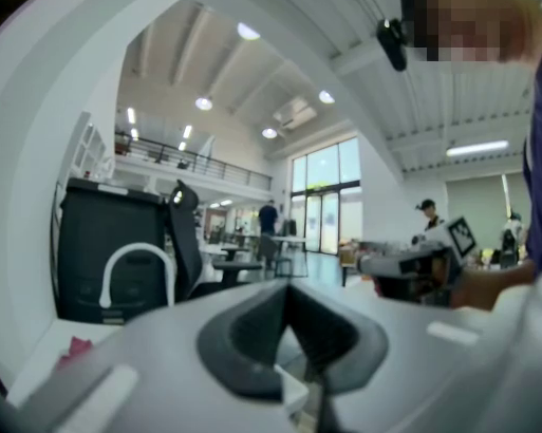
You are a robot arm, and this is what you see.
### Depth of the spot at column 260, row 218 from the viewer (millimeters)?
Roughly 3525 mm

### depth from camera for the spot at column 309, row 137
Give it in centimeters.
Roughly 564.9 cm

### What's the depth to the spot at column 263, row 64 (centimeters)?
Roughly 372.2 cm

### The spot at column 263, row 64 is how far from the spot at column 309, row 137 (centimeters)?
Roughly 307.6 cm

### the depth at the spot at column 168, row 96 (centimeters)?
Roughly 440.4 cm

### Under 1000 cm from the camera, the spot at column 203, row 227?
Yes

